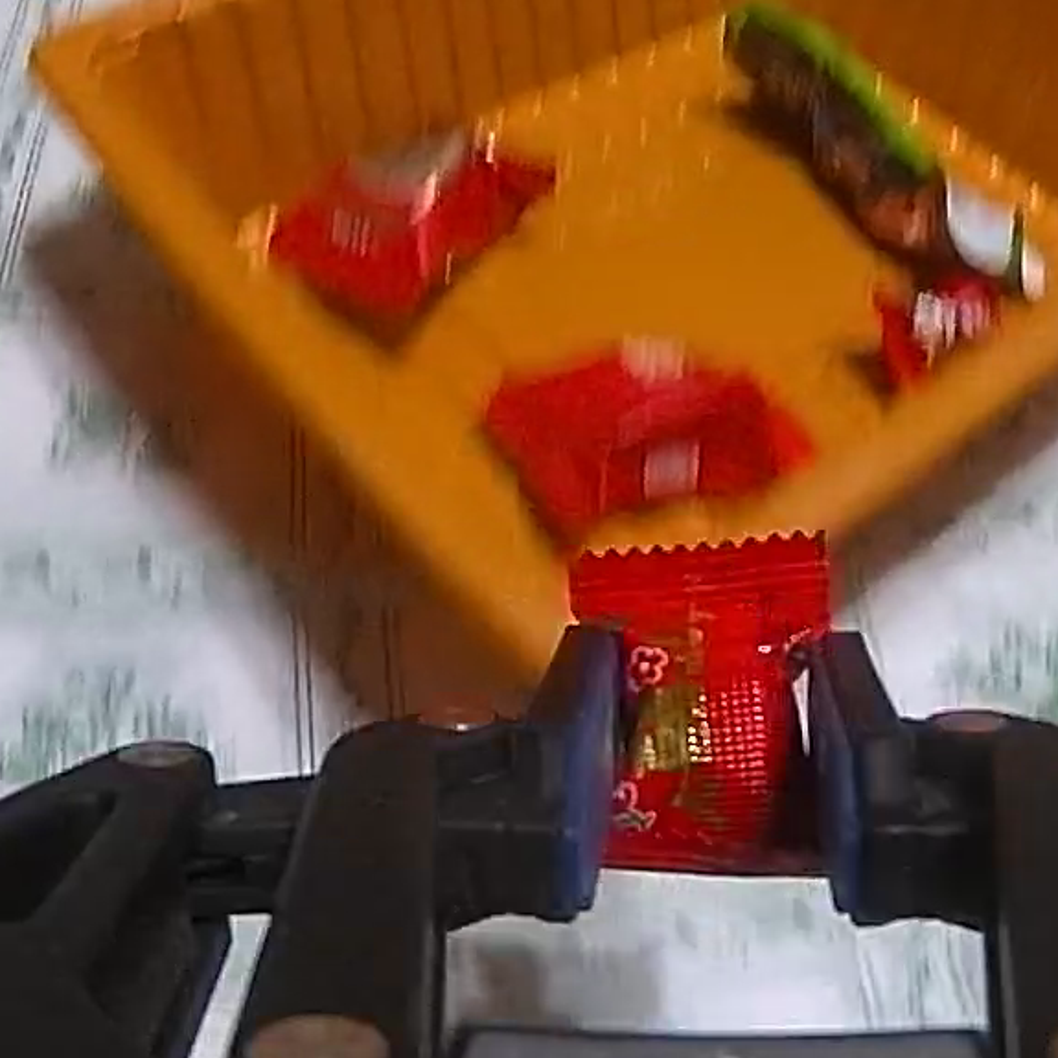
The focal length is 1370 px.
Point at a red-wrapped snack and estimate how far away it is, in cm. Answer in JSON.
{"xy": [628, 427], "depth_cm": 29.1}
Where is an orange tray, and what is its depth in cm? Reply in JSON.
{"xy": [556, 4], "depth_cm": 39.9}
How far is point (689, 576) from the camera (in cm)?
16.0
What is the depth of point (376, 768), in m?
0.092
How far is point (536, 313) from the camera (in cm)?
34.8
